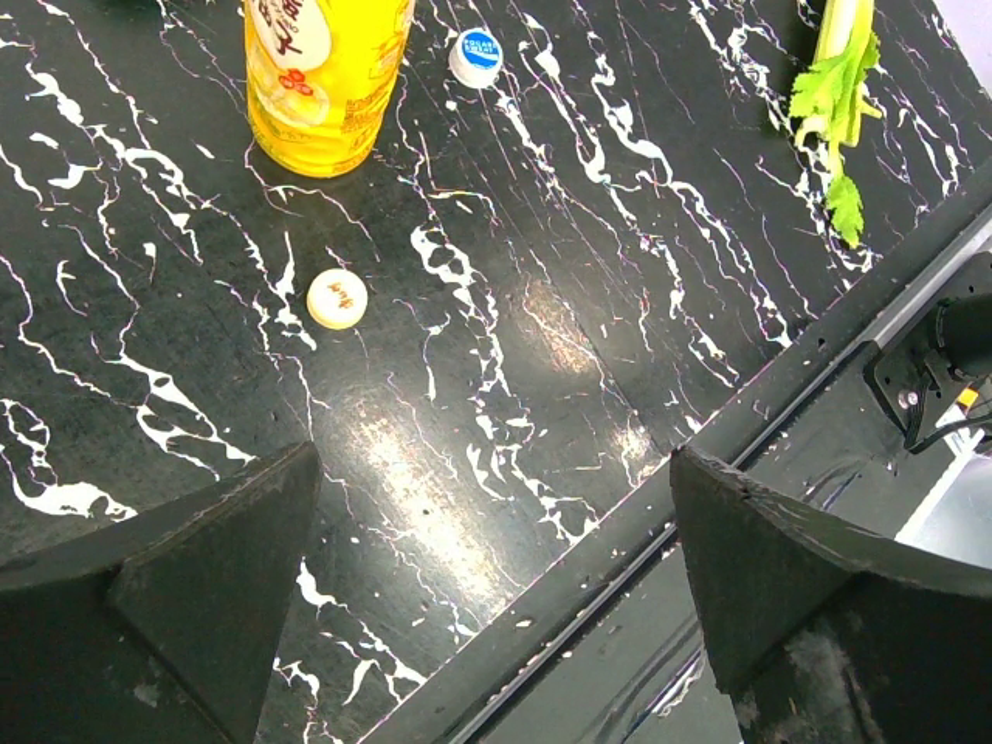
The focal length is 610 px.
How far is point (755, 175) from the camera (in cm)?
44.8
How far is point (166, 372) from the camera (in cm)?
28.9
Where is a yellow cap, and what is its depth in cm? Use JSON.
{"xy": [338, 295], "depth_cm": 31.3}
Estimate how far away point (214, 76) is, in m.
0.318
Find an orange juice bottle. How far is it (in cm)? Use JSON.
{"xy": [326, 58], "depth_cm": 23.5}
